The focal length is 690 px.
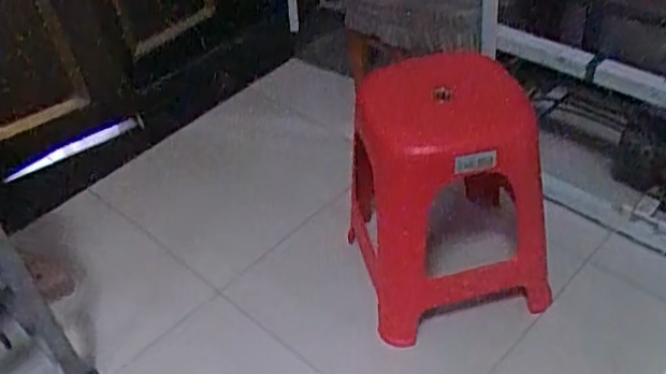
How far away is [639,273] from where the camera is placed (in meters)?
1.748

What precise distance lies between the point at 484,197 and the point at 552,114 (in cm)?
92.9

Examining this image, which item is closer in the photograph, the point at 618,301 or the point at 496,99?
the point at 496,99

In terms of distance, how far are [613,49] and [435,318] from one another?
32.13 inches

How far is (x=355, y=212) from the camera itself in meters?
1.784

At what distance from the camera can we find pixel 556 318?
69.74 inches

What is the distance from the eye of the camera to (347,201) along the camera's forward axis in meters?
1.810

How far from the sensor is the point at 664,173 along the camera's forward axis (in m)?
1.824

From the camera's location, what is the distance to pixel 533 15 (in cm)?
189.5

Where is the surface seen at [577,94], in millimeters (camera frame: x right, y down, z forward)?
(773, -294, 2189)

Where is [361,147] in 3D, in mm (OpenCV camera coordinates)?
(71, -97, 1719)

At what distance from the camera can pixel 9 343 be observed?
1.513 meters

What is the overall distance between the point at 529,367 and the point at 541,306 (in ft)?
0.901

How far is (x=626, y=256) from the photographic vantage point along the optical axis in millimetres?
1764

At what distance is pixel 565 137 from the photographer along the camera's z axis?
2175 millimetres

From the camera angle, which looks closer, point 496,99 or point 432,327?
point 496,99

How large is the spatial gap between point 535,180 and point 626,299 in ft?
1.790

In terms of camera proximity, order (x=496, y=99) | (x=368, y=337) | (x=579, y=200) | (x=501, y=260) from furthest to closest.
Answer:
1. (x=579, y=200)
2. (x=368, y=337)
3. (x=501, y=260)
4. (x=496, y=99)

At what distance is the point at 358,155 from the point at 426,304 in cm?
40.9

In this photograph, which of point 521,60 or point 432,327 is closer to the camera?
point 432,327

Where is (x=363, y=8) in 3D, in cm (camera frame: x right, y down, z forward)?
(11.9, -69.6, 269.1)

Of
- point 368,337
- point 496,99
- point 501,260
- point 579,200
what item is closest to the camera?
point 496,99

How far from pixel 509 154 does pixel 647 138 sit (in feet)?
2.418
